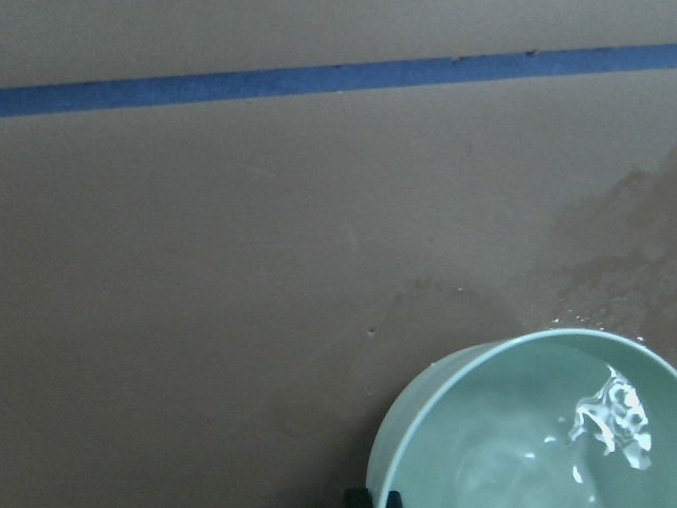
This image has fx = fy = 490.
Where along the depth axis is point (315, 347), counting from the camera (cm)?
~18.2cm.
How far does point (315, 347) sit from point (263, 419) (cm)?
~3.2cm.
Estimate the distance from the camera to point (668, 120). In cm, please.
~20.2cm.
How far into the scene is point (661, 184), counting from the camera (cm)?
~20.2cm.
Find out if point (336, 137) is farther than 8cm from the camera
Answer yes or no.
Yes.
What distance is there between point (668, 120) and point (661, 184) (cm)?
~2.7cm.
distance camera point (263, 419)
In cm, please.
~18.0cm.
Report the depth value at point (672, 34). In cm, please.
~20.1cm.
